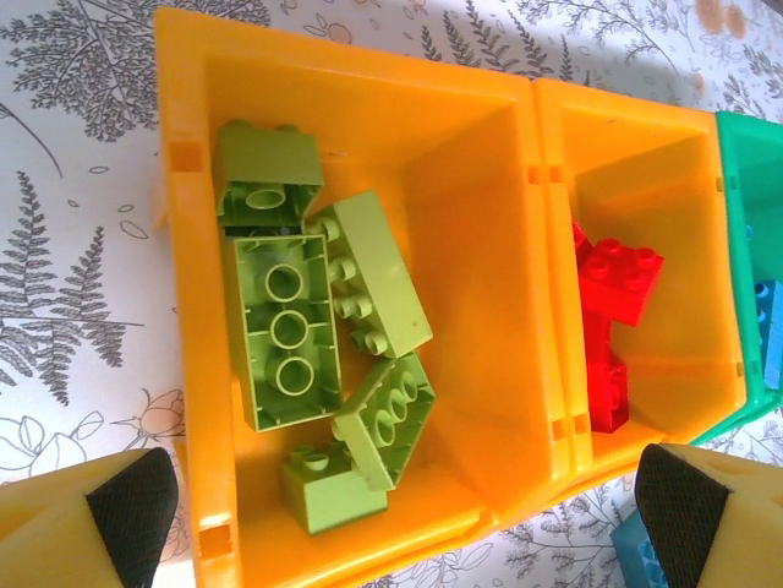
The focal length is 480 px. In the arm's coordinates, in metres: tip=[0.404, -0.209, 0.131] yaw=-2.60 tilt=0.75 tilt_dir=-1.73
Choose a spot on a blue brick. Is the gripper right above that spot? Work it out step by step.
Blue brick: at (638, 557)
Where the gripper would land: (287, 417)
Offset right in the image ≈ 0.219 m
Offset up in the image ≈ -0.105 m
Image right, in the arm's axes = (cos(yaw), sin(yaw)) = (cos(-2.60), sin(-2.60)) = (-0.857, -0.516)
Image up, in the arm's axes = (-sin(yaw), cos(yaw)) = (0.516, -0.857)
Move = offset right * image right + offset up * image up = 0.219 * (-0.857, -0.516) + (-0.105) * (0.516, -0.857) = (-0.242, -0.023) m
Target = tip + move = (0.404, -0.209) + (-0.242, -0.023) = (0.162, -0.232) m
Length of the move = sqrt((-0.242)^2 + (-0.023)^2) = 0.243 m
Lined up (within 0.02 m)? 0.243 >= 0.02, so no
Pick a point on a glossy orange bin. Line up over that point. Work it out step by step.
Glossy orange bin: at (433, 135)
Where the gripper would land: (287, 417)
Offset right in the image ≈ 0.051 m
Offset up in the image ≈ 0.102 m
Image right, in the arm's axes = (cos(yaw), sin(yaw)) = (cos(-2.60), sin(-2.60)) = (-0.857, -0.516)
Image up, in the arm's axes = (-sin(yaw), cos(yaw)) = (0.516, -0.857)
Move = offset right * image right + offset up * image up = 0.051 * (-0.857, -0.516) + 0.102 * (0.516, -0.857) = (0.009, -0.114) m
Target = tip + move = (0.404, -0.209) + (0.009, -0.114) = (0.413, -0.323) m
Length of the move = sqrt(0.009^2 + (-0.114)^2) = 0.114 m
Lined up already (within 0.02 m)? 0.114 >= 0.02, so no
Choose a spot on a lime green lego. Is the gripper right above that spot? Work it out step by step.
Lime green lego: at (371, 281)
Where the gripper would land: (287, 417)
Offset right in the image ≈ 0.032 m
Offset up in the image ≈ 0.048 m
Image right, in the arm's axes = (cos(yaw), sin(yaw)) = (cos(-2.60), sin(-2.60)) = (-0.857, -0.516)
Image up, in the arm's axes = (-sin(yaw), cos(yaw)) = (0.516, -0.857)
Move = offset right * image right + offset up * image up = 0.032 * (-0.857, -0.516) + 0.048 * (0.516, -0.857) = (-0.003, -0.058) m
Target = tip + move = (0.404, -0.209) + (-0.003, -0.058) = (0.401, -0.267) m
Length of the move = sqrt((-0.003)^2 + (-0.058)^2) = 0.058 m
Lined up (within 0.02 m)? 0.058 >= 0.02, so no
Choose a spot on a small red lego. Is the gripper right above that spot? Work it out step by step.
Small red lego: at (618, 275)
Where the gripper would land: (287, 417)
Offset right in the image ≈ 0.152 m
Offset up in the image ≈ 0.055 m
Image right, in the arm's axes = (cos(yaw), sin(yaw)) = (cos(-2.60), sin(-2.60)) = (-0.857, -0.516)
Image up, in the arm's axes = (-sin(yaw), cos(yaw)) = (0.516, -0.857)
Move = offset right * image right + offset up * image up = 0.152 * (-0.857, -0.516) + 0.055 * (0.516, -0.857) = (-0.102, -0.126) m
Target = tip + move = (0.404, -0.209) + (-0.102, -0.126) = (0.302, -0.335) m
Length of the move = sqrt((-0.102)^2 + (-0.126)^2) = 0.162 m
Lined up (within 0.02 m)? 0.162 >= 0.02, so no
